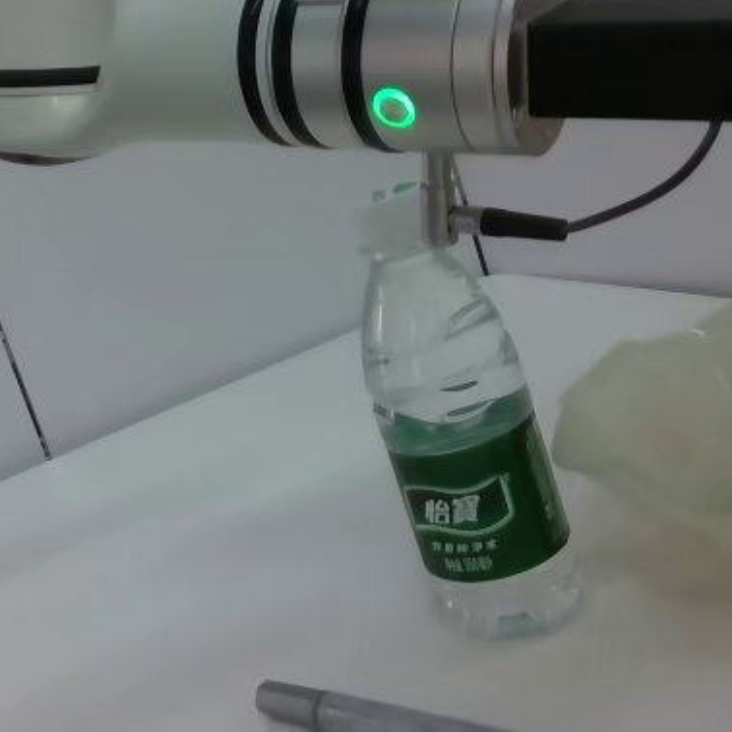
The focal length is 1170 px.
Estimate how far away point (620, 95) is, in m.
0.331
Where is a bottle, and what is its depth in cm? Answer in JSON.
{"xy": [444, 378], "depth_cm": 43.5}
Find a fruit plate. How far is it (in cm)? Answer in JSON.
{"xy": [651, 427], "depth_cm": 52.6}
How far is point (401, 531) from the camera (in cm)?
57.9
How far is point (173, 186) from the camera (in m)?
0.919
